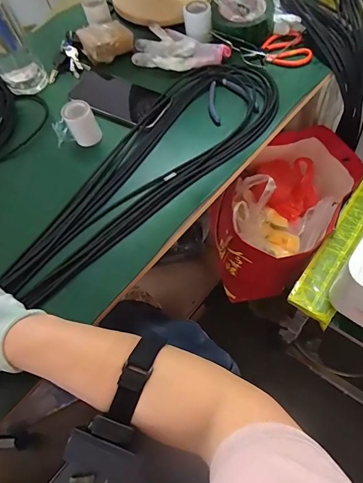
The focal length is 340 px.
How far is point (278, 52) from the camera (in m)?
0.578
